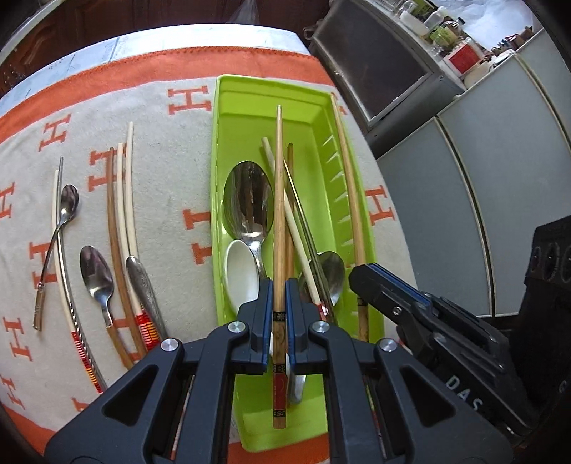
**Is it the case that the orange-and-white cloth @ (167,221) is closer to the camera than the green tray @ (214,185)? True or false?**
False.

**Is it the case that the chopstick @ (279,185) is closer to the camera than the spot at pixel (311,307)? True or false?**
False.

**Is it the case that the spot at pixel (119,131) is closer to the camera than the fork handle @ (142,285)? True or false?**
False.

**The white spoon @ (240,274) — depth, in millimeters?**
150 millimeters.

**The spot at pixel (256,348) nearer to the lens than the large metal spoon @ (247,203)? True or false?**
True.

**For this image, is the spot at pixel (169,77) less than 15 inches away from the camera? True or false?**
True.

